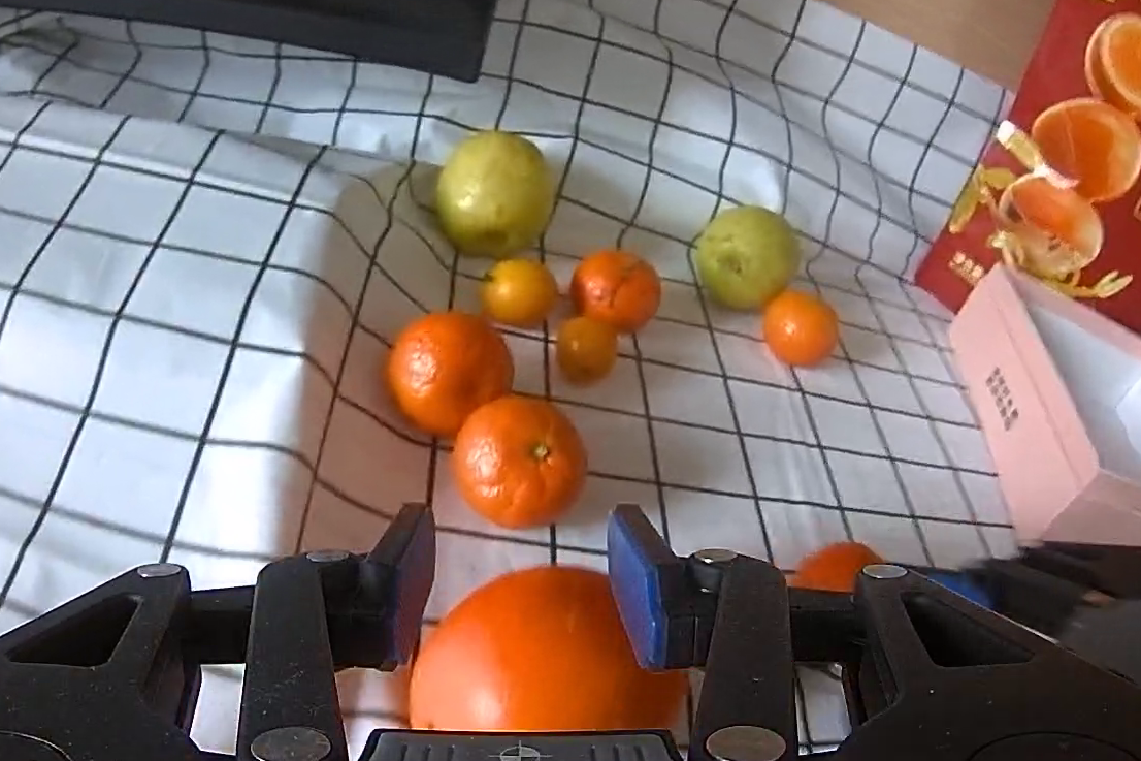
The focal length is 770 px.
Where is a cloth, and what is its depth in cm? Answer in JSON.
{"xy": [47, 304], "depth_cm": 25.7}
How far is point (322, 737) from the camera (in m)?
0.06
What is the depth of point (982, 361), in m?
0.43
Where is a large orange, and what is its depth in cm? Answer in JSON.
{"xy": [449, 359], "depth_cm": 28.1}
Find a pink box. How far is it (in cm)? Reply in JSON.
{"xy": [1062, 457], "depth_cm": 32.8}
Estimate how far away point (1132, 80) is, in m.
0.38
